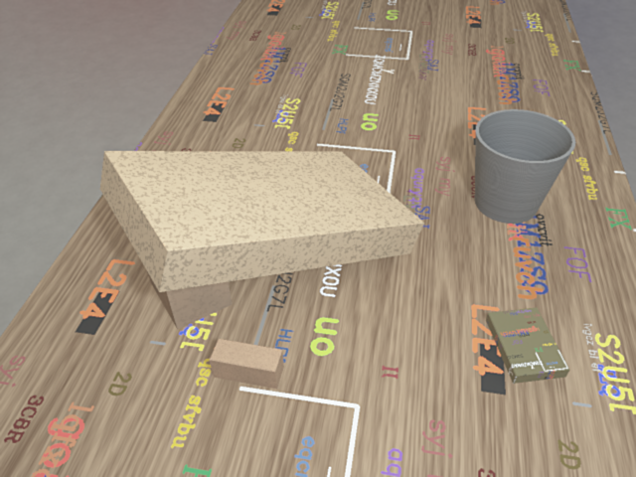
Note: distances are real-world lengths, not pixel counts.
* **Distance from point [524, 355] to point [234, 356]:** 224 mm
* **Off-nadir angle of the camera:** 47°
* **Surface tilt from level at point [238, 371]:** 90°
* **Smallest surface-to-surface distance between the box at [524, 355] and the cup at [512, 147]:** 114 mm
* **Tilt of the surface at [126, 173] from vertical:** 70°
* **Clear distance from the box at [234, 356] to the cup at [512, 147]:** 259 mm
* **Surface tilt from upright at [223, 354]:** 90°
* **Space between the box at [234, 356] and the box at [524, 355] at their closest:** 172 mm
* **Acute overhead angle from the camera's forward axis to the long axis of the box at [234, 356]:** 77°
